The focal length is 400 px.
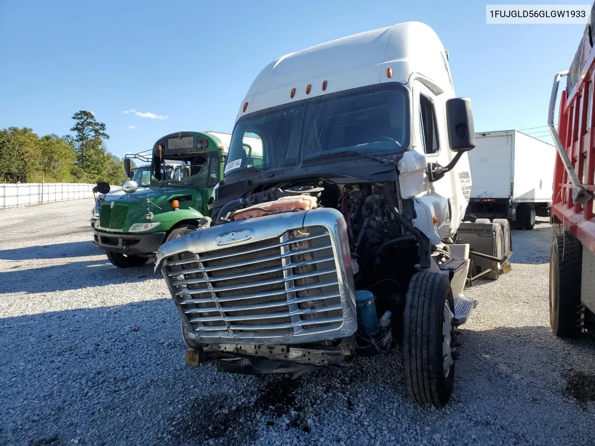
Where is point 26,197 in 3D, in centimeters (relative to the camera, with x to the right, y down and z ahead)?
(-1858, -174, 2753)

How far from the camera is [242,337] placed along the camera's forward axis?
9.15ft

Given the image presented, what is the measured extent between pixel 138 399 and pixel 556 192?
5117 mm

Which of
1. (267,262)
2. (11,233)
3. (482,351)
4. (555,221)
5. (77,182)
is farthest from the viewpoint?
(77,182)

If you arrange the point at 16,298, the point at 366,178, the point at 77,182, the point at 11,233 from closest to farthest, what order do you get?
the point at 366,178
the point at 16,298
the point at 11,233
the point at 77,182

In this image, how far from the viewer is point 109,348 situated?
445cm

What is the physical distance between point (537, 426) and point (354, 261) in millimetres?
1673

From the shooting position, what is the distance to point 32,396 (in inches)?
136

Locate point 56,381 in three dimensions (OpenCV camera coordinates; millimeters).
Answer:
(-2213, 1456, 3697)

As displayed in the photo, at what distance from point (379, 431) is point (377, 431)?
0.01m

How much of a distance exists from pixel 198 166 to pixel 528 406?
7636 millimetres

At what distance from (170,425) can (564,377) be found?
3264 mm

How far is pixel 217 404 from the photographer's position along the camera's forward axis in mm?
3236

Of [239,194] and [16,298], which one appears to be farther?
[16,298]

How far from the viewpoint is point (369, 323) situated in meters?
2.80

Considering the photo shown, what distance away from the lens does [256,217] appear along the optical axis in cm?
272

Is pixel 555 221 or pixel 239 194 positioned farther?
pixel 555 221

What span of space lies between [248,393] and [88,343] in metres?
2.34

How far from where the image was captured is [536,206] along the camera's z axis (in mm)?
16875

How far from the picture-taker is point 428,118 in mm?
4117

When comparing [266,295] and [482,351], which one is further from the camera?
[482,351]

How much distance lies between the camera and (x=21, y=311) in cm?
588

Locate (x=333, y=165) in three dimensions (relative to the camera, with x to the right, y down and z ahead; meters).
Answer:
(0.31, -0.50, 3.45)
